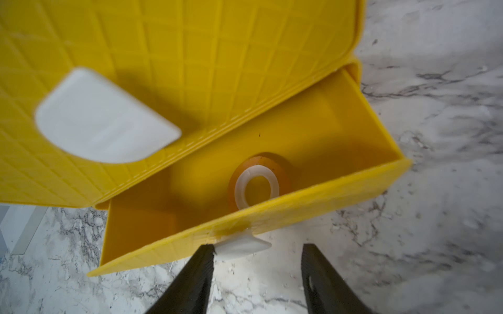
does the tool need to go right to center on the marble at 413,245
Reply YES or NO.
YES
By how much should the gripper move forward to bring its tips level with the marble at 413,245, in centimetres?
The marble at 413,245: 0.8 cm.
